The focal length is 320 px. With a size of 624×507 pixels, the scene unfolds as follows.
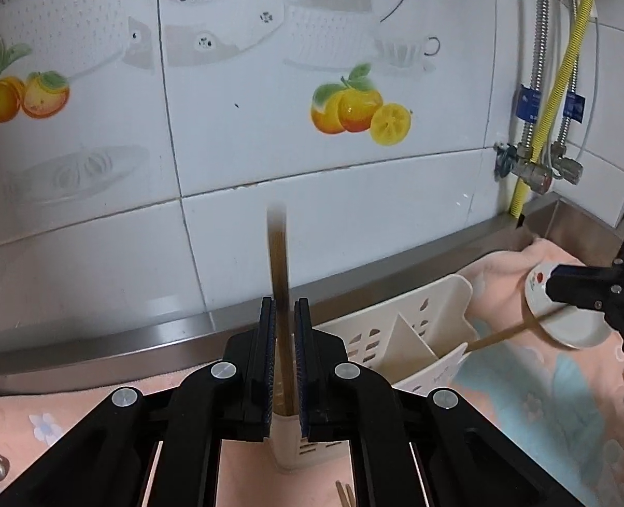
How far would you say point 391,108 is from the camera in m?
0.240

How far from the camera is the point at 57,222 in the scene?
166mm

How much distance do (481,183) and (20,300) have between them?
0.501 metres

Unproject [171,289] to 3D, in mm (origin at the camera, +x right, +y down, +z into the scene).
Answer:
(-112, 31, 240)

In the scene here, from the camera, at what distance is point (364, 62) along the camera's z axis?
0.680 feet

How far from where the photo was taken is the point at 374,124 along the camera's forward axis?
0.242 m

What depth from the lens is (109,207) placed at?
0.181 meters

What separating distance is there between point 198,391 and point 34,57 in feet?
0.654

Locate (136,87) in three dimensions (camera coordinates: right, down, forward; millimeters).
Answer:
(-103, -97, 150)

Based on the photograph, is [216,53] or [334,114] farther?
[334,114]

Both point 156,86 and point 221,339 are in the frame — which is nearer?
point 156,86

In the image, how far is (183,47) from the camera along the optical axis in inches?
5.89

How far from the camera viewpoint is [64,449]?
0.040m

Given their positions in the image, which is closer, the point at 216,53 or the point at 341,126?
the point at 216,53

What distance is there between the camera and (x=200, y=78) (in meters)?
0.165

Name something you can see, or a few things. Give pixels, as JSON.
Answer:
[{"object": "brown chopstick", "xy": [279, 255]}]

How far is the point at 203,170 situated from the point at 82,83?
102 mm

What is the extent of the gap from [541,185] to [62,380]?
0.537 meters
